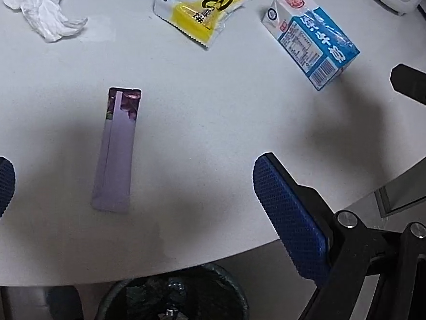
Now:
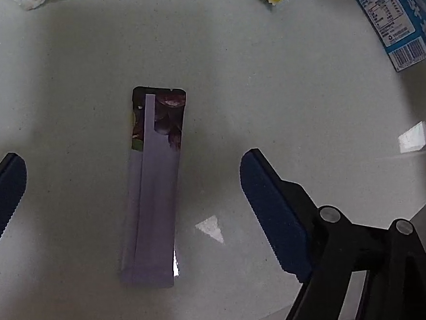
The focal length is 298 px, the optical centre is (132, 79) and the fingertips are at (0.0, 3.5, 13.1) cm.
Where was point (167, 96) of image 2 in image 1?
[129, 93]
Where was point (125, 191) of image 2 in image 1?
[100, 144]
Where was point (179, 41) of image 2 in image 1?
[140, 65]
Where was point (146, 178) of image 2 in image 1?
[113, 136]
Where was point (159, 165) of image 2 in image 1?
[122, 128]
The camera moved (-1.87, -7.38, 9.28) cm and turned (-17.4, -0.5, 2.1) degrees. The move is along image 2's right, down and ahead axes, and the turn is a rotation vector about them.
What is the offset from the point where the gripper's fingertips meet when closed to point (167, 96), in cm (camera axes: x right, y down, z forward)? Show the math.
Match in image 1: (129, 93)
Lens distortion: small
Corrected for the turn = (129, 93) rotated by (17.4, 0.5, -2.1) degrees = (130, 1)
Shift in y = 1 − 96 = -95 px
Pixels from centre = 1 − 79 = -78 px
Depth = (focal length × move down − pixels from centre × move ahead) ÷ shift = (298 × (-7.38) − (-78) × 9.28) ÷ (-95) = (-2199.24 − (-723.84)) ÷ (-95) = -1475.4 ÷ (-95) = 15.5 cm
Right of the camera = (x − centre x) × depth ÷ focal length = (167 − 132) × 15.5 ÷ 298 = 1.8 cm
Down from the camera = (y − centre y) × depth ÷ focal length = (96 − 79) × 15.5 ÷ 298 = 0.9 cm
From the fingertips = (right, down, depth) − fingertips = (1.8, 0.9, 15.5) − (0.0, 3.5, 13.1) = (1.8, -2.6, 2.4) cm
Is that point where the fingertips would close? no
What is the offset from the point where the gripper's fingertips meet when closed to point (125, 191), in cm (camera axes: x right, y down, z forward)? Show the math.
Match in image 1: (100, 144)
Lens distortion: small
Corrected for the turn = (100, 144) rotated by (17.4, 0.5, -2.1) degrees = (104, 53)
Shift in y = 53 − 191 = -138 px
Pixels from centre = 53 − 79 = -26 px
Depth = (focal length × move down − pixels from centre × move ahead) ÷ shift = (298 × (-7.38) − (-26) × 9.28) ÷ (-138) = (-2199.24 − (-241.28)) ÷ (-138) = -1957.96 ÷ (-138) = 14.2 cm
Right of the camera ≈ -0.3 cm
Down from the camera ≈ 5.6 cm
From the fingertips = (right, down, depth) − fingertips = (-0.3, 5.6, 14.2) − (0.0, 3.5, 13.1) = (-0.3, 2.1, 1.1) cm
Is that point where the fingertips would close? no
